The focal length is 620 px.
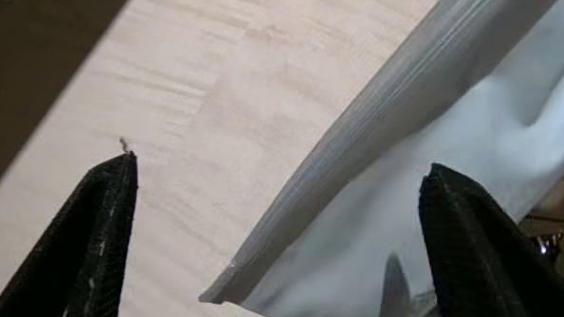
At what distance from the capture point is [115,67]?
14.47 inches

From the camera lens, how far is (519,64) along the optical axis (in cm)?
15.6

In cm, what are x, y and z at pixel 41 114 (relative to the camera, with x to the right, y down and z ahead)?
(-13.8, -2.6, 34.9)

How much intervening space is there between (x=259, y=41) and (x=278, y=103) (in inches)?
1.80

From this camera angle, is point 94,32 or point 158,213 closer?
point 158,213

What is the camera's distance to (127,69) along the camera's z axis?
1.205ft

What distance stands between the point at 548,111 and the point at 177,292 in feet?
0.657

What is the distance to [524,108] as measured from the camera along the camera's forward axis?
163 millimetres

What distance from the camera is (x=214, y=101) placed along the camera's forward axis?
1.183 feet

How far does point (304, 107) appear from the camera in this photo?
36.3 centimetres

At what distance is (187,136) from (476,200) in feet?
0.833

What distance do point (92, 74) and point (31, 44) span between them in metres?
0.045

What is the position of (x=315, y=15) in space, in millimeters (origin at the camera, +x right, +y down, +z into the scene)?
(20, -88, 395)

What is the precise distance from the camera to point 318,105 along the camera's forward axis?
36.4 centimetres

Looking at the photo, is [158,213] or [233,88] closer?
[158,213]

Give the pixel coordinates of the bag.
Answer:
(284, 294)

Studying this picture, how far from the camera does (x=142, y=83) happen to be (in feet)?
1.192
